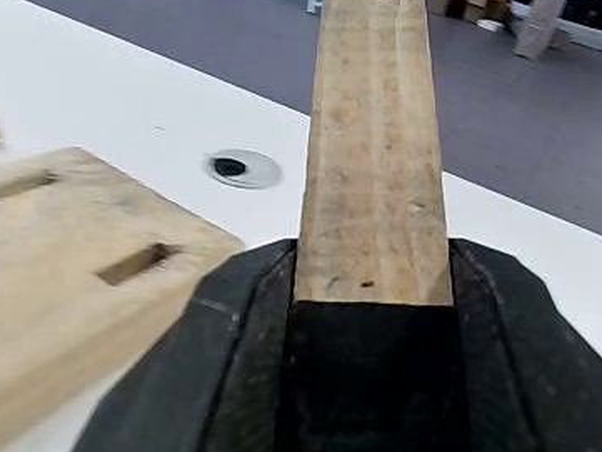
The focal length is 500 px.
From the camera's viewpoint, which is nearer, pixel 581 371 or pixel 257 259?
pixel 581 371

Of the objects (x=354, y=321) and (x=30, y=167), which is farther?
(x=30, y=167)

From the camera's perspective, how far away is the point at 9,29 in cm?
55.8

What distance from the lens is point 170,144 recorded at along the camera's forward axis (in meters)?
0.415

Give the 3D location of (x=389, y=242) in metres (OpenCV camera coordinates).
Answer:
(0.017, 0.003, 0.098)

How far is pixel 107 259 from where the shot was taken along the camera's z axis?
25.7cm

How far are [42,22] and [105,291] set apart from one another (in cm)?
47.1

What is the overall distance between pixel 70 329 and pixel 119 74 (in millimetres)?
361

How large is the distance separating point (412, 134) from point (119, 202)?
227 millimetres

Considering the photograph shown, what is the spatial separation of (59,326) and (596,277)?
33.3 cm

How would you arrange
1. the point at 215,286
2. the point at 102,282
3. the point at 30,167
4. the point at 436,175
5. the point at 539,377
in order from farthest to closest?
the point at 30,167, the point at 102,282, the point at 436,175, the point at 215,286, the point at 539,377

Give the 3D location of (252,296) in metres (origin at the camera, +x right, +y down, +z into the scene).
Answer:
(-0.007, 0.010, 0.076)

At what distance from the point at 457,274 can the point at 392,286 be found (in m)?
0.012

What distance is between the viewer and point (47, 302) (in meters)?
0.227

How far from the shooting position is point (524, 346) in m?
0.062

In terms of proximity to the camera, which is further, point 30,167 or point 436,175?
point 30,167

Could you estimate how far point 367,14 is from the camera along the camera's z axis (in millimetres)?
146

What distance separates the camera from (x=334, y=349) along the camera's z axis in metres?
0.086

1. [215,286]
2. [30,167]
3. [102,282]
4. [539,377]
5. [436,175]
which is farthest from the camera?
[30,167]

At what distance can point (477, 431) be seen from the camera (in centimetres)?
7.0

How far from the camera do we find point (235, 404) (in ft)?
0.209

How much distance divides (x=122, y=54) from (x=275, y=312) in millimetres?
538

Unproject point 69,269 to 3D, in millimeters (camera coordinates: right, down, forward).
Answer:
(-103, 19, 248)
